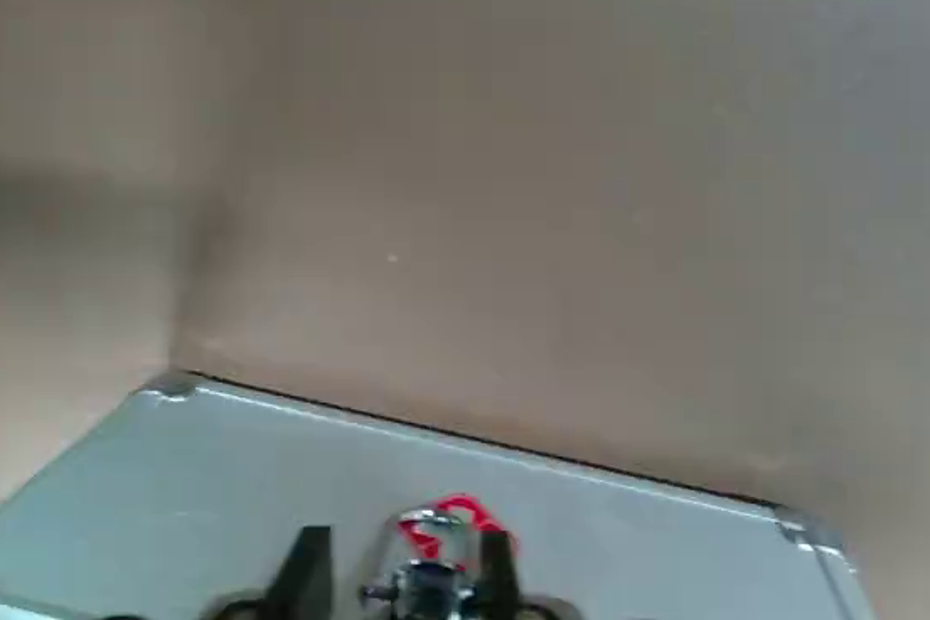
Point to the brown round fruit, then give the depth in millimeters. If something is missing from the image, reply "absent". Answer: absent
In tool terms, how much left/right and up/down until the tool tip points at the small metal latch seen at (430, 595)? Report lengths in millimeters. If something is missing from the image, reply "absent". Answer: right: 6; down: 4
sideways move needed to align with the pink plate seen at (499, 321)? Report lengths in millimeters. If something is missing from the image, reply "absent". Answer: absent
